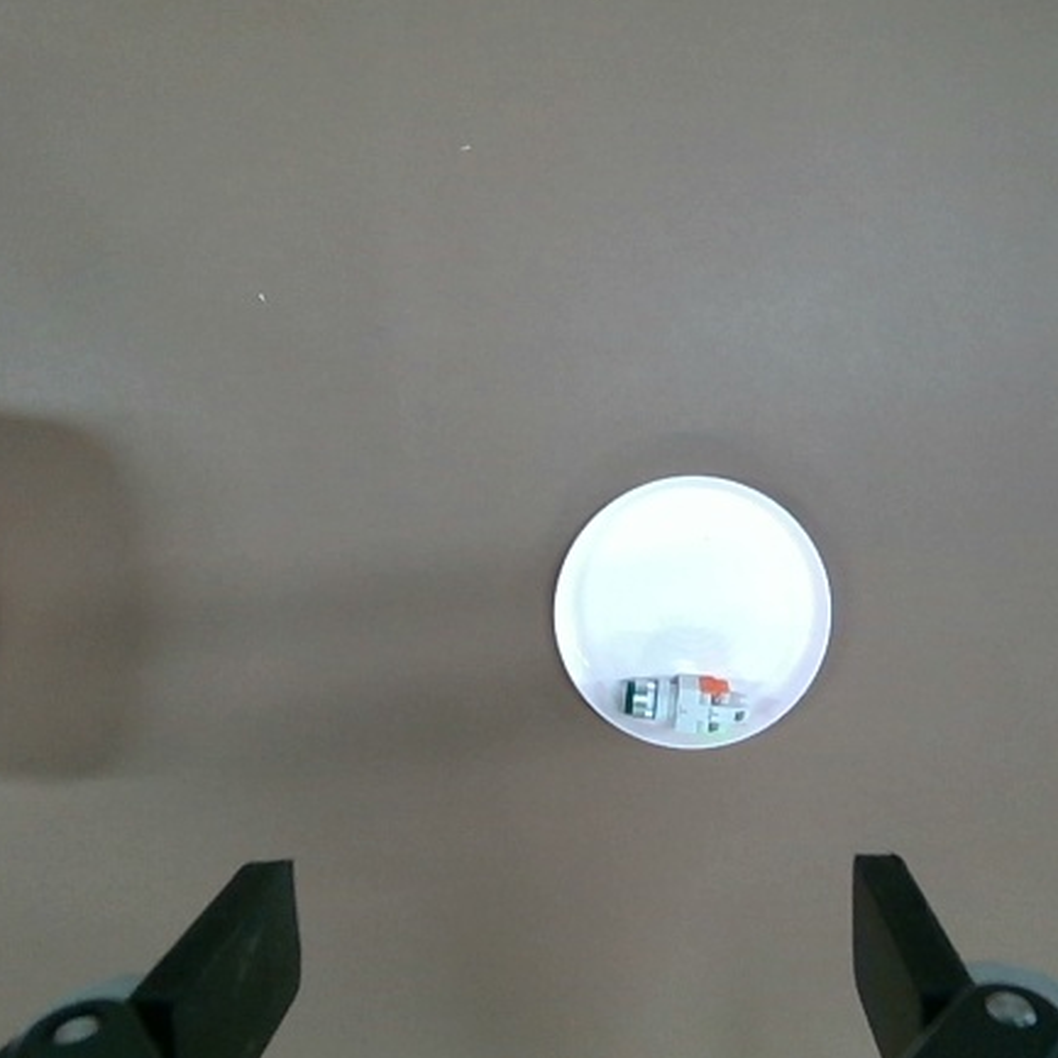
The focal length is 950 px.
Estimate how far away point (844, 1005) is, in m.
0.680
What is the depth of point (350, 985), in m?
0.681
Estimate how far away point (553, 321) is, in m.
0.627
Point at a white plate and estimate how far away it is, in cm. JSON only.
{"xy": [695, 577], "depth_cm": 64.3}
